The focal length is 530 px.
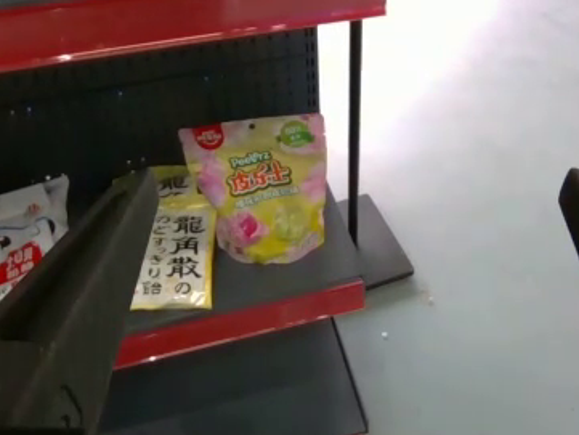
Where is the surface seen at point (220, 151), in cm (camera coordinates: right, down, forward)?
(-8.1, -7.9, 64.3)

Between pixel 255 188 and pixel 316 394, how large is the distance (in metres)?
0.537

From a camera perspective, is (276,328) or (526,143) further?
(526,143)

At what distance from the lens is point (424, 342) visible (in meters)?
1.176

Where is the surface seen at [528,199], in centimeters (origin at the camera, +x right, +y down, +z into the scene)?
(68.0, -5.0, 145.9)

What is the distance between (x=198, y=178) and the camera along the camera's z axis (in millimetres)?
663

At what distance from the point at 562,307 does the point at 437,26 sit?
127.4cm

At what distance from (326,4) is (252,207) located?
32.5cm

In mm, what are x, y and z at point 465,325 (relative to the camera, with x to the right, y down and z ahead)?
(409, 248, 1201)

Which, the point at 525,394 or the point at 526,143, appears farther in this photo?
the point at 526,143

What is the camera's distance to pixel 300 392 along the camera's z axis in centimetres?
103.7

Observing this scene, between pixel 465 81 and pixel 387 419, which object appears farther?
pixel 465 81

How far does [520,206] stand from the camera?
1444 millimetres

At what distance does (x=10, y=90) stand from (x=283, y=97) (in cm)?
38.2

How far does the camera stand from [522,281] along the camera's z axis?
1277mm

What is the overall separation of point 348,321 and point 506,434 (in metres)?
0.393

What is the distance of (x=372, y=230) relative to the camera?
135.9 centimetres

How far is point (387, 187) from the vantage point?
1.504 metres

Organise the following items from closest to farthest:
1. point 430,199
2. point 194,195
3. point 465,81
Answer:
point 194,195 < point 430,199 < point 465,81

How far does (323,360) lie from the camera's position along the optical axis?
107.4 cm

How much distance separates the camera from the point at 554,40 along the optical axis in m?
1.986

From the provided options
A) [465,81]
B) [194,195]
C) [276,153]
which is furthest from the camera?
[465,81]

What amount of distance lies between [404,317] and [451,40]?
1.248m
